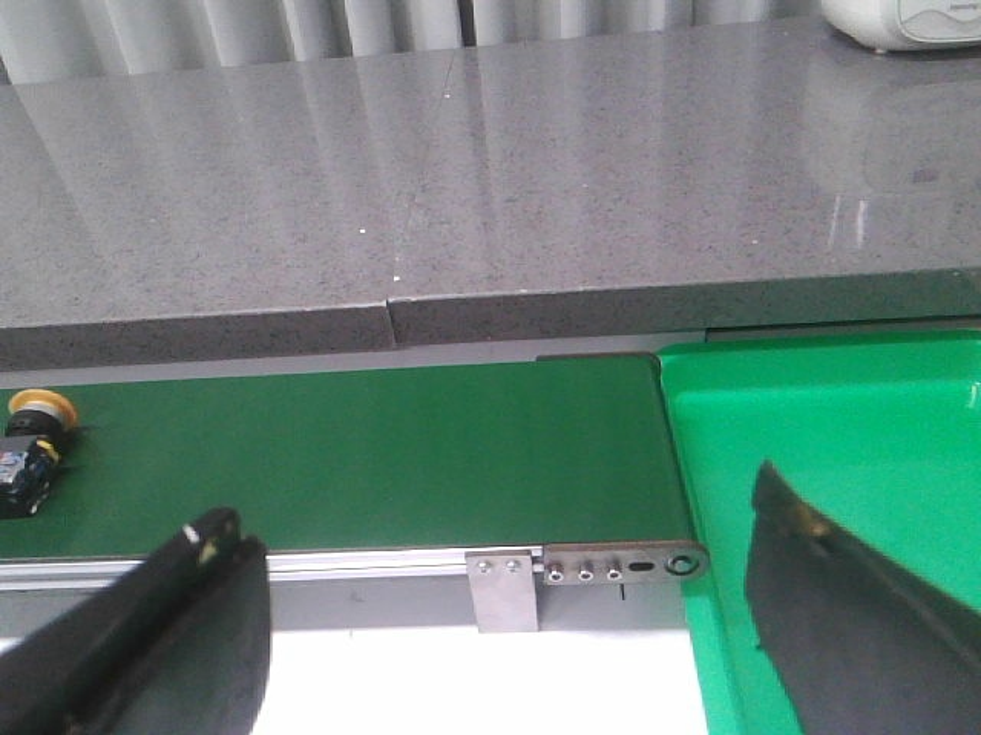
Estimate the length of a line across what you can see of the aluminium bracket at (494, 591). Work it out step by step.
Physical size ≈ 3.4 cm
Edges: (471, 593), (536, 589)
Size in the image = sqrt((536 - 471)^2 + (593 - 589)^2) = 65 px
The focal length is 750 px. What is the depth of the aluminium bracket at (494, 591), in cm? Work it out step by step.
Depth = focal length * physical size / size in the image = 750 * 3.4 / 65 = 39.2 cm
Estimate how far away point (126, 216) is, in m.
0.686
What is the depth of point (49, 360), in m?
0.565
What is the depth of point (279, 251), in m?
0.603
